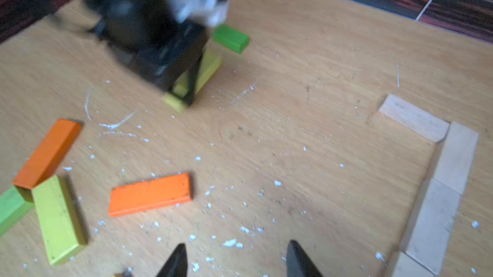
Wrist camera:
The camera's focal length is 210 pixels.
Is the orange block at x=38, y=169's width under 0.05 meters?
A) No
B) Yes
B
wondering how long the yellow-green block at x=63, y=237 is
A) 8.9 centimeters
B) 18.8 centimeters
A
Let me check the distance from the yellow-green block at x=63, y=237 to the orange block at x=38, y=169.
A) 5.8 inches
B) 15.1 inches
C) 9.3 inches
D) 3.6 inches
D
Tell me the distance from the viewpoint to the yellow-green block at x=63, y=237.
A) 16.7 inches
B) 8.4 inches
B
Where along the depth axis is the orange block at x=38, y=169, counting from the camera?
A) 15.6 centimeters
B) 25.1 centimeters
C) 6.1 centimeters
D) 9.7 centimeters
B
